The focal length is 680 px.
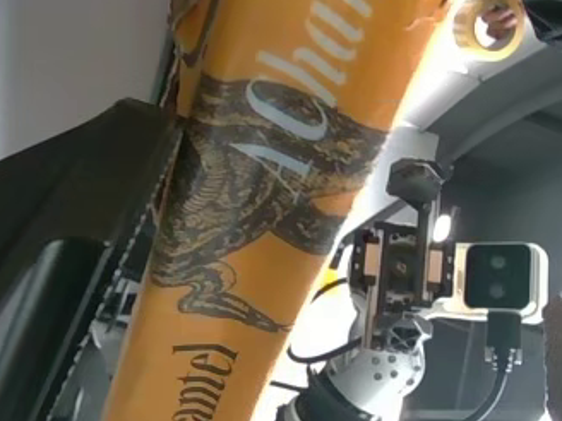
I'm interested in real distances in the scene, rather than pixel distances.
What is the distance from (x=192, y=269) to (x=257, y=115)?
26 mm

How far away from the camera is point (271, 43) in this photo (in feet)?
0.249

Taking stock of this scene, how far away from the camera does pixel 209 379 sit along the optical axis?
10.6cm

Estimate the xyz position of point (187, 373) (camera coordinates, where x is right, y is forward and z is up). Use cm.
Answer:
(-1.4, 10.5, -2.5)

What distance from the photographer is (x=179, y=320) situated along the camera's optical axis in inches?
3.91

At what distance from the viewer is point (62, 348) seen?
0.232 ft

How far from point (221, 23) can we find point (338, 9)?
14 mm

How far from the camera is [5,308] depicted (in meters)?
0.063

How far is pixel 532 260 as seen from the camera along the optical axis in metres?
0.388

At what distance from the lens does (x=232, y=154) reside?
83mm

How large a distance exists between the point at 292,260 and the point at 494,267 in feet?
1.082

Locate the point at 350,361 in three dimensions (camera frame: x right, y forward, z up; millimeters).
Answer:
(43, 420, -93)

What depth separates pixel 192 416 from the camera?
0.367ft

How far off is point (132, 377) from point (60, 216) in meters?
0.046

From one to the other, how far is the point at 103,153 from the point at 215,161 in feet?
0.047

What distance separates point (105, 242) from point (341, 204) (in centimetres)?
3.3

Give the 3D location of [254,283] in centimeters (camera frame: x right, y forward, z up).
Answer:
(-0.4, 9.6, -1.0)

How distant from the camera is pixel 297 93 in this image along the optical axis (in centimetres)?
7.8
